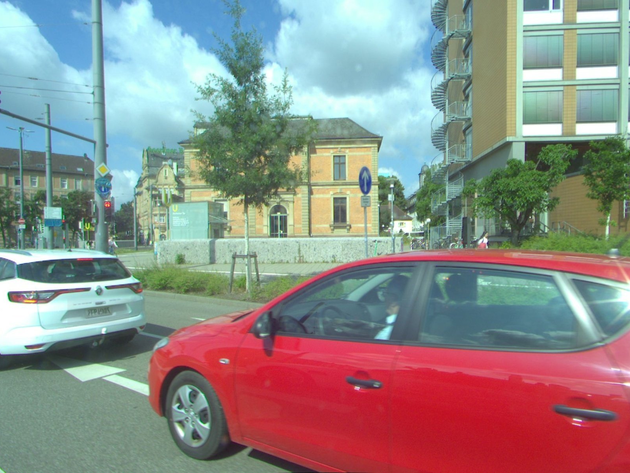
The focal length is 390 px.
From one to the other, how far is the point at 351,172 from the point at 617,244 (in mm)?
27611

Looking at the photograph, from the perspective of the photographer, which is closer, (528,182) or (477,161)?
(528,182)

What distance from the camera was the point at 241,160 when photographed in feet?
35.2

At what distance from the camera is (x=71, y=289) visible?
481cm

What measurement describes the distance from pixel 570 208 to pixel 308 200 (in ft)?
73.2

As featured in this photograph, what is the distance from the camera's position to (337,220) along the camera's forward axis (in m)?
44.3

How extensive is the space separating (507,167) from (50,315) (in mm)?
25706

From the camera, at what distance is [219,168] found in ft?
35.2

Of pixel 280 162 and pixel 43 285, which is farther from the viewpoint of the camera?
pixel 280 162

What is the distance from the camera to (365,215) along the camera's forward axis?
128 feet

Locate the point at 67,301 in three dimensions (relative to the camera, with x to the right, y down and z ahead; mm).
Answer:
(-3006, 762, 4774)

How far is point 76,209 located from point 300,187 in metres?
81.2

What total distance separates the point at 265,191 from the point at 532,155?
2563 centimetres

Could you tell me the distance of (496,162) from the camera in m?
29.0

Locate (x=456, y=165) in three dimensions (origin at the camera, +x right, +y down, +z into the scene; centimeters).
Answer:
(1427, -685, 3882)

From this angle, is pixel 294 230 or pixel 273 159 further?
pixel 294 230

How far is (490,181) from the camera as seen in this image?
24.7 metres

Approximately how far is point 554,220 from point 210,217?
25.8 metres

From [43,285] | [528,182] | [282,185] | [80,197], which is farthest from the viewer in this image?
[80,197]

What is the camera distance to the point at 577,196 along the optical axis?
81.2 feet

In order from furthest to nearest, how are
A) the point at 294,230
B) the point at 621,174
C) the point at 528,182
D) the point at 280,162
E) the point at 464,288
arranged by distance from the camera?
1. the point at 294,230
2. the point at 528,182
3. the point at 621,174
4. the point at 280,162
5. the point at 464,288

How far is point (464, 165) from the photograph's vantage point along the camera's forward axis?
119 ft

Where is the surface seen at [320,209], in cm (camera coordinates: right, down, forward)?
(60, -264, 3933)
